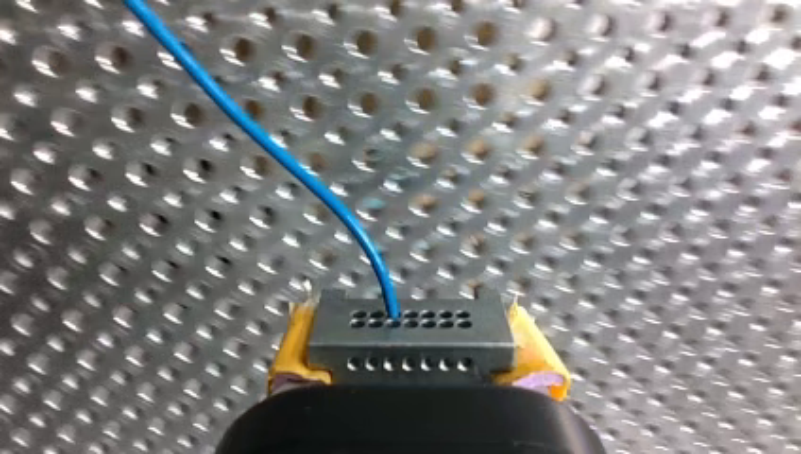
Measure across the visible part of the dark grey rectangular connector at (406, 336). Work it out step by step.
Physical size: about 4.3 cm
Endpoints: (310, 336), (511, 336)
Size in the image = 511 - 310 = 201 px
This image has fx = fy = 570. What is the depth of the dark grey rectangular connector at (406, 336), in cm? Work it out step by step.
Distance from the camera = focal length * physical size / size in the image = 570 * 4.3 / 201 = 12.2 cm
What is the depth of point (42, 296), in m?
0.225
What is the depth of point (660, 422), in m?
0.281
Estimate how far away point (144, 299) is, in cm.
23.0
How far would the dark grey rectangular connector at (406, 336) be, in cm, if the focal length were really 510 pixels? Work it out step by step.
Distance from the camera = focal length * physical size / size in the image = 510 * 4.3 / 201 = 10.9 cm
